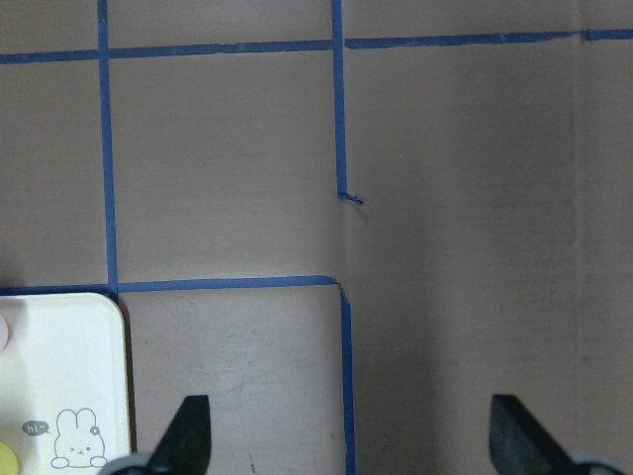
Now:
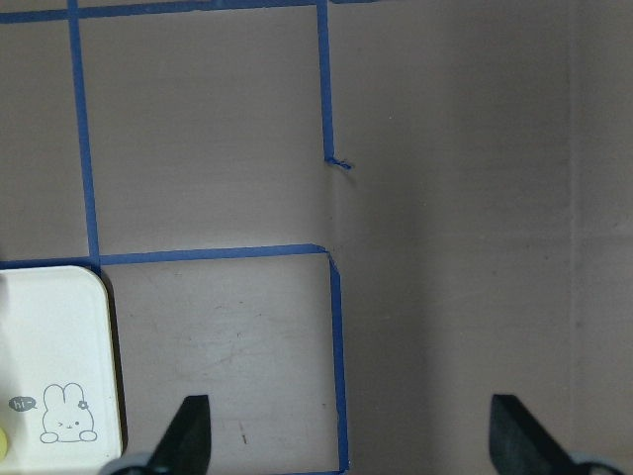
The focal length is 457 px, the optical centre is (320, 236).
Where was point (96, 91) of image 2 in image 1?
[122, 126]
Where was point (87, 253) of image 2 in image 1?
[106, 281]
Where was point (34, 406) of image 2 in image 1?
[46, 430]
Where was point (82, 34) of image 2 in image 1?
[111, 73]
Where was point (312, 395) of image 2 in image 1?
[320, 425]
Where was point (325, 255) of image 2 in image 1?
[337, 287]
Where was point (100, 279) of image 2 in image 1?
[117, 306]
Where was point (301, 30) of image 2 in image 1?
[317, 73]
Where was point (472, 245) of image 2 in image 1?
[479, 280]
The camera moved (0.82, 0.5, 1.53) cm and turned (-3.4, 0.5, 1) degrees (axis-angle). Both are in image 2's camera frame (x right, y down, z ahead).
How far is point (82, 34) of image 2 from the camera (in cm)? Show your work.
In image 1: (111, 73)
Lens distortion: small
Without the rotation = (111, 73) rotated by (3.4, -0.5, -1) degrees = (98, 45)
Parallax in x = 98 - 82 = 16 px
Pixels from centre = 98 - 320 = -222 px
Depth = (focal length * move right - pixels from centre * move ahead) / parallax = (457 * 0.82 - (-222) * 1.53) / 16 = (374.74 - (-339.66)) / 16 = 714.4 / 16 = 44.6 cm
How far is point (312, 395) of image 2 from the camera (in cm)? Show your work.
In image 1: (320, 425)
Lens distortion: small
Without the rotation = (320, 425) rotated by (3.4, -0.5, -1) degrees = (319, 394)
Parallax in x = 319 - 312 = 7 px, too small to triangulate
Estimated depth ~ 47.0 cm
